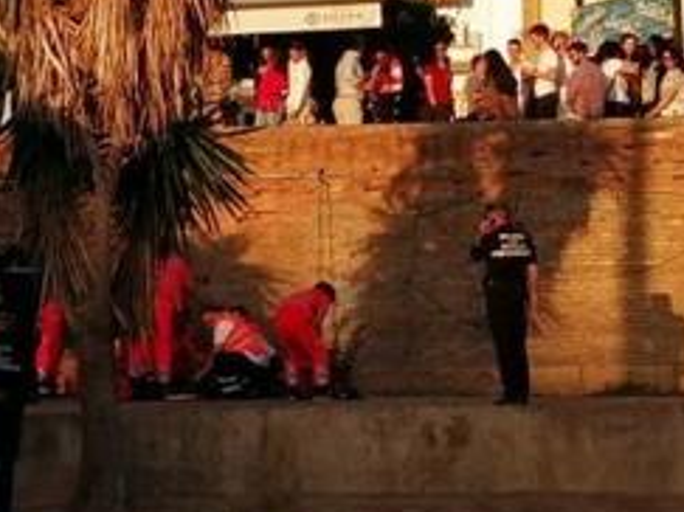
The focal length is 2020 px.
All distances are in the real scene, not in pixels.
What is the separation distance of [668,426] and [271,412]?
322 cm

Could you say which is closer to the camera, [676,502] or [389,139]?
[676,502]

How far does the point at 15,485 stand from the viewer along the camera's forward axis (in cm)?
1589

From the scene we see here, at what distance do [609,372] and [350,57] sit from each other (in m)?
4.74

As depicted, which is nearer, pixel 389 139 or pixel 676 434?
pixel 676 434

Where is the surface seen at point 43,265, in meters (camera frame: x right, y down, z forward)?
(-2.11, 0.07, 14.22)

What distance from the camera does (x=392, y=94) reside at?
21603mm

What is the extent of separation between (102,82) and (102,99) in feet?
0.52

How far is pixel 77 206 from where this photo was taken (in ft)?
45.8

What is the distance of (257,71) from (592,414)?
8503mm

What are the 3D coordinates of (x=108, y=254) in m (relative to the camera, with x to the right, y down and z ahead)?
(-1.61, -0.01, 13.85)

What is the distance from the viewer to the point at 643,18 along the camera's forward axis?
24890 mm

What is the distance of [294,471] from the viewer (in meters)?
16.2

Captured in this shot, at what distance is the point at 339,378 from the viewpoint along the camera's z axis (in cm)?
1849

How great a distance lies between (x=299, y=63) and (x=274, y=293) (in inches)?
132

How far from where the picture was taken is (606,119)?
63.9 ft

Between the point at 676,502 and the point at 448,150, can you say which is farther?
the point at 448,150

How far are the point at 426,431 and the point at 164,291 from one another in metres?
2.82

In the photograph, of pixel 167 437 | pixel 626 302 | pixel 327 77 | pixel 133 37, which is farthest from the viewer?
pixel 327 77

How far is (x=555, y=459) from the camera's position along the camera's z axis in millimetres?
16356

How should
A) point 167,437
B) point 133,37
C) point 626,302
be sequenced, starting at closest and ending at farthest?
point 133,37, point 167,437, point 626,302

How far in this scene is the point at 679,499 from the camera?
16.4 m

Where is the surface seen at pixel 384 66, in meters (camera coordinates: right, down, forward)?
(0.45, -2.04, 21.62)
